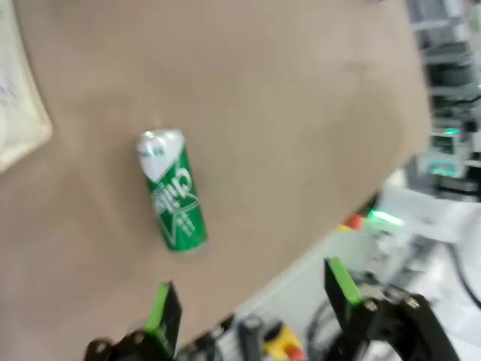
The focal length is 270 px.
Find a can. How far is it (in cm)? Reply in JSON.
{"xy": [161, 147], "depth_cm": 26.7}
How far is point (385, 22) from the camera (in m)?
0.50
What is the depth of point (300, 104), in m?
0.41
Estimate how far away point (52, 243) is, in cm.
26.0
